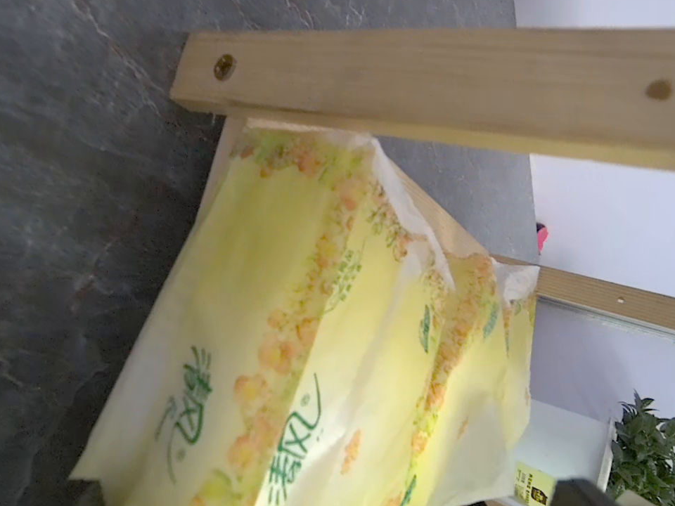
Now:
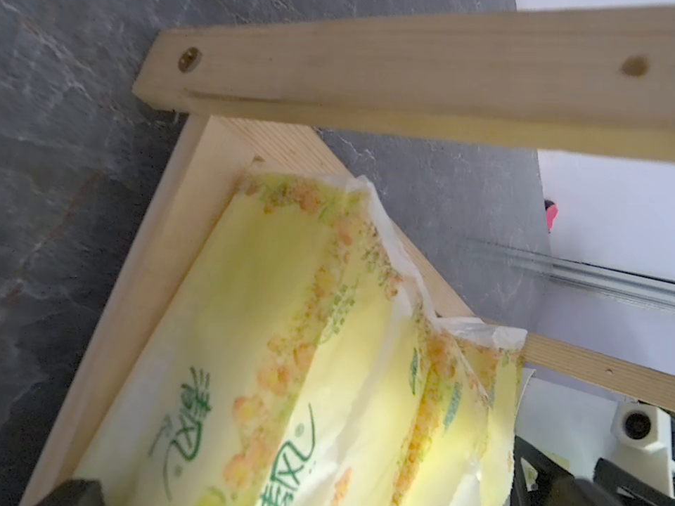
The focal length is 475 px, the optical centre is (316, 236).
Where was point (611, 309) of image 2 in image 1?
[596, 331]
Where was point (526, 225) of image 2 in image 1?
[519, 246]
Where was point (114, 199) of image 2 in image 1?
[172, 206]
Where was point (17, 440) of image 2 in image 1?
[78, 424]
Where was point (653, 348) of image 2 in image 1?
[636, 371]
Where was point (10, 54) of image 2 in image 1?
[100, 74]
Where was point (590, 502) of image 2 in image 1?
on the gripper
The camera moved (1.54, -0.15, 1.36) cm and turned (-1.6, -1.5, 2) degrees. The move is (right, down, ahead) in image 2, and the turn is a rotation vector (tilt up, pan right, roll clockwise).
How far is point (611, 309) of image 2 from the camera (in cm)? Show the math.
Match in image 1: (596, 331)
Lens distortion: small
With the camera's turn undone = (596, 331) rotated by (1.6, 1.5, -2) degrees = (615, 309)
Parallax in x = 615 - 611 = 4 px, too small to triangulate
Estimated depth ≈ 80.6 cm
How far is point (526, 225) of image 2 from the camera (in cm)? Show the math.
Match in image 1: (519, 246)
Lens distortion: small
With the camera's turn undone = (519, 246) rotated by (1.6, 1.5, -2) degrees = (534, 225)
Parallax in x = 534 - 526 = 8 px, too small to triangulate
Estimated depth ≈ 56.3 cm
